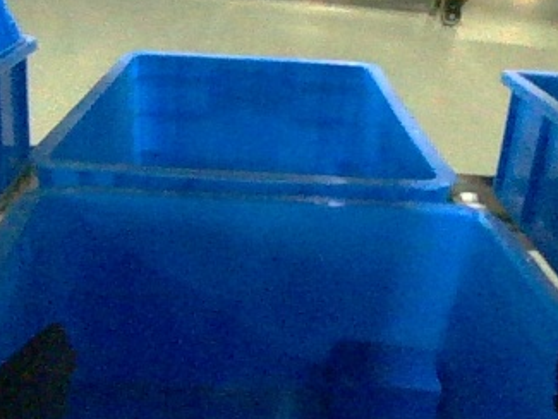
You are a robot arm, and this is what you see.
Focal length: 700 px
Input: The surface at (19, 229) closer than 60 centimetres to the lens? Write 1 for yes and 0 for no.
Output: 1
Input: Camera-to-surface at (36, 249) range?
Output: about 44.5 centimetres
Input: Is the surface at (457, 358) or is the surface at (0, 291) the farther one from the camera?
Output: the surface at (457, 358)
Input: Does the surface at (351, 394) fall at a range of less than 100 centimetres from the camera? Write 1 for yes and 0 for no.
Output: 1
Input: Compute the norm of the vector from the surface at (351, 394) to the surface at (498, 251).
Output: about 14.3 centimetres
